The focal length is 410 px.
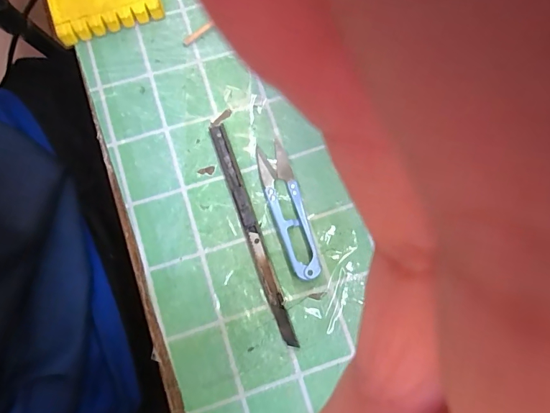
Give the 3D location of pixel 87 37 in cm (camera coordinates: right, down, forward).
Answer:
(-14.3, -12.9, 32.1)

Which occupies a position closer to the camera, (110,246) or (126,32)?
(126,32)

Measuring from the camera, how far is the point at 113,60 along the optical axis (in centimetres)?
32.2

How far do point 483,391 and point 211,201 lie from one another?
514 millimetres

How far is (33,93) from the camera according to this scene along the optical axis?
448 millimetres

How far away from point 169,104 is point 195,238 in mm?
104

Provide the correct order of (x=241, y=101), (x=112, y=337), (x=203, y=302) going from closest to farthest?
(x=203, y=302), (x=241, y=101), (x=112, y=337)

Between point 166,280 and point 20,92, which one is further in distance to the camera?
point 20,92

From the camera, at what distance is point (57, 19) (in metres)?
0.32

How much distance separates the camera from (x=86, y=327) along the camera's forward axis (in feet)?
1.19

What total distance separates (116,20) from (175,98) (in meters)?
0.08

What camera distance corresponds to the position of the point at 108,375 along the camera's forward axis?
363mm

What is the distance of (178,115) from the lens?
1.020ft

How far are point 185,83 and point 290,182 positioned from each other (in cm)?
11.3

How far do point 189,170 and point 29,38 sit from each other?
319 mm

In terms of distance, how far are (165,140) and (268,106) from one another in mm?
81

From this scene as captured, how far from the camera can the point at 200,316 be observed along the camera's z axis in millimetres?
279

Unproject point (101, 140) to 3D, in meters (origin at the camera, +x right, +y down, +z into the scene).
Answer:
(-0.127, -0.048, 0.306)

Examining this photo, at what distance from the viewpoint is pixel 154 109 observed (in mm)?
312

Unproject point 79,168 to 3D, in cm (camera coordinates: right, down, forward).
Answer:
(-18.6, -3.6, 40.0)

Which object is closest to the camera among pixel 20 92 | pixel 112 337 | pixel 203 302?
pixel 203 302

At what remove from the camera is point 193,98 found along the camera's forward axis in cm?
31.5

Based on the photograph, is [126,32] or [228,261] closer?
[228,261]
